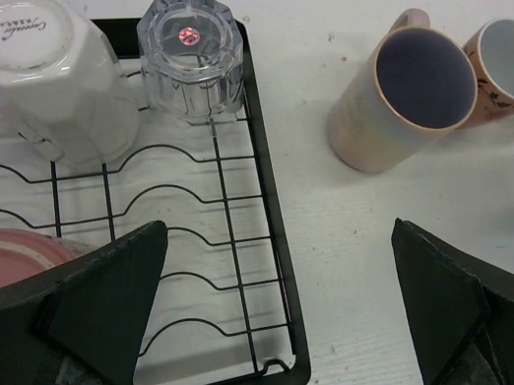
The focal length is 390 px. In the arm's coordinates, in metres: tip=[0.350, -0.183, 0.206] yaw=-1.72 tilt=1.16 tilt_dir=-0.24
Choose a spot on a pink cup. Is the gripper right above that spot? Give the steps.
Pink cup: pixel (6, 258)
Spot straight below the gripper: (239, 283)
Offset right in the image: about -0.114 m
Offset up in the image: about -0.001 m
Image right, in the arm's axes = (cos(yaw), sin(yaw)) = (cos(-1.72), sin(-1.72)) = (-0.149, -0.989)
Image up, in the arm's axes = (-sin(yaw), cos(yaw)) = (0.989, -0.149)
Move = offset right * image right + offset up * image up = -0.114 * (-0.149, -0.989) + (-0.001) * (0.989, -0.149) = (0.016, 0.113) m
Target = tip + move = (0.350, -0.183) + (0.016, 0.113) = (0.366, -0.070) m
Length of the move = sqrt(0.016^2 + 0.113^2) = 0.114 m
Lined up (within 0.02 m)? 0.114 >= 0.02, so no
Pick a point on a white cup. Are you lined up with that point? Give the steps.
White cup: pixel (49, 66)
Spot straight below the gripper: (239, 283)
Offset right in the image: about -0.115 m
Offset up in the image: about 0.099 m
Image right, in the arm's axes = (cos(yaw), sin(yaw)) = (cos(-1.72), sin(-1.72)) = (-0.149, -0.989)
Image up, in the arm's axes = (-sin(yaw), cos(yaw)) = (0.989, -0.149)
Move = offset right * image right + offset up * image up = -0.115 * (-0.149, -0.989) + 0.099 * (0.989, -0.149) = (0.115, 0.099) m
Target = tip + move = (0.350, -0.183) + (0.115, 0.099) = (0.465, -0.084) m
Length of the move = sqrt(0.115^2 + 0.099^2) = 0.152 m
Lined up (within 0.02 m)? 0.152 >= 0.02, so no
